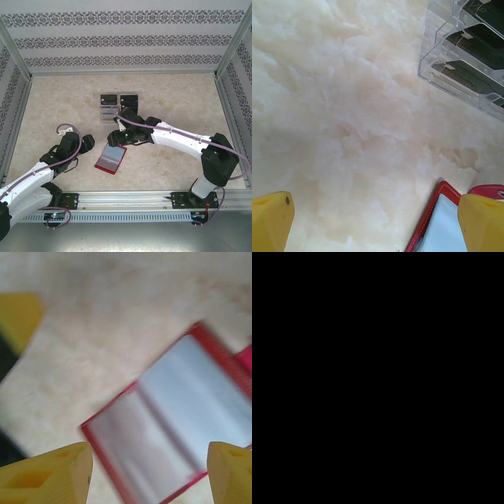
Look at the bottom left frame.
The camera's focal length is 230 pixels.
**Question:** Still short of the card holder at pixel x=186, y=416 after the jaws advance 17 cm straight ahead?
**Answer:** no

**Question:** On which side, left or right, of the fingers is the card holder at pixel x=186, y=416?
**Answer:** right

